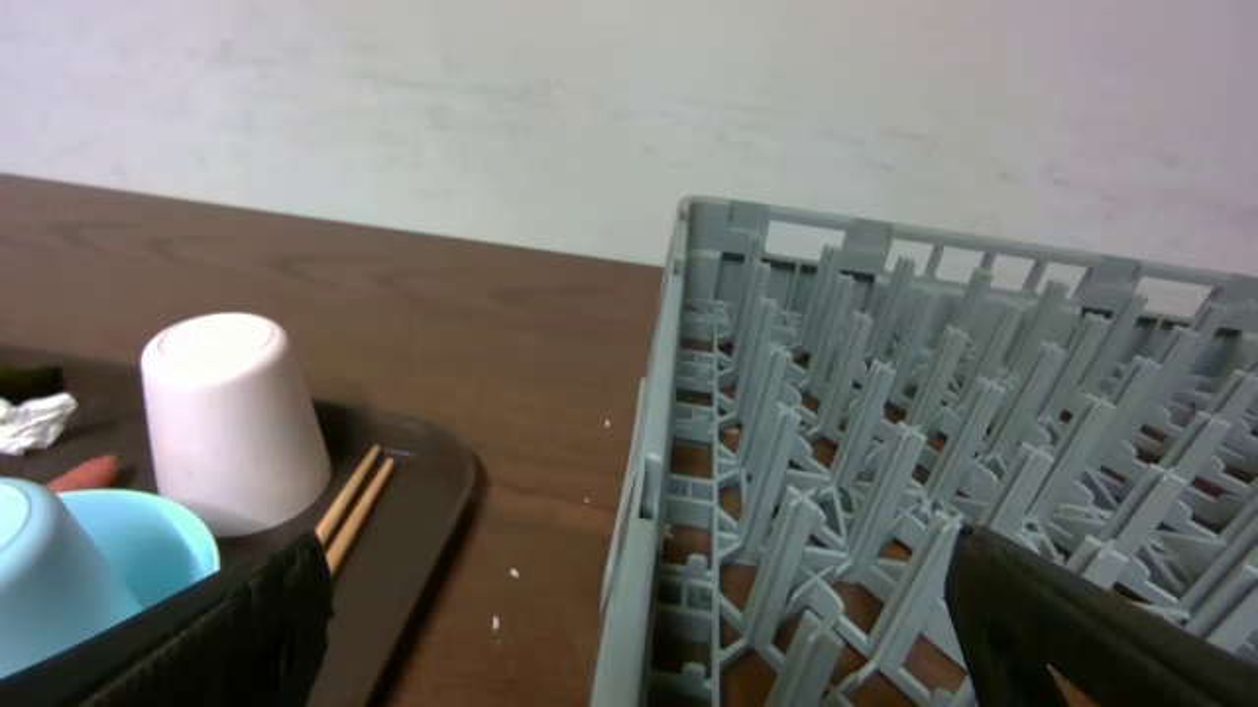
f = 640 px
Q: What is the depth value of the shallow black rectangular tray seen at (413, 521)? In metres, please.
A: ~0.311m
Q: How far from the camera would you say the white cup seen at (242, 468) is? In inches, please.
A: ~10.9in
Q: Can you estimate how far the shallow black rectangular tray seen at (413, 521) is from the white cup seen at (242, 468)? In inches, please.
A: ~3.1in
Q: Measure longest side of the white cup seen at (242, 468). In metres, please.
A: ~0.101m
